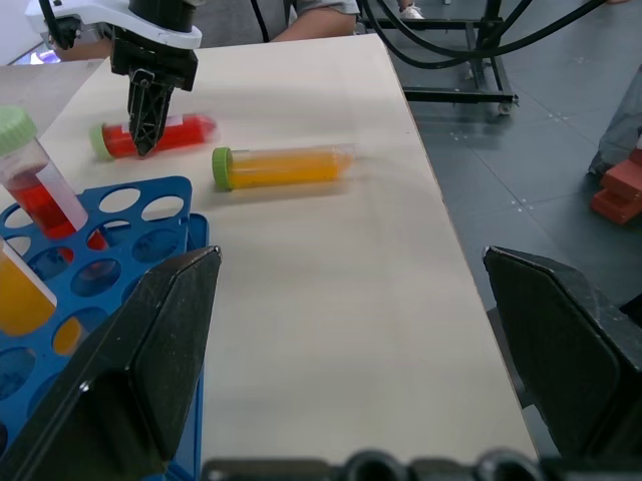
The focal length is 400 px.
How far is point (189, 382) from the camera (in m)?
0.077
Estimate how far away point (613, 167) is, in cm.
122.2
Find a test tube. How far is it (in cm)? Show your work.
Position in the image: (30, 175)
Opposite edges: (7, 188), (51, 161)
Apparent span = sqrt((51 - 7)^2 + (188 - 161)^2) = 52 px
Real span: about 2.9 cm
Distance = focal length * real span / apparent span = 400 * 2.9 / 52 = 22.3 cm
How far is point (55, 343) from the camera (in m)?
0.198
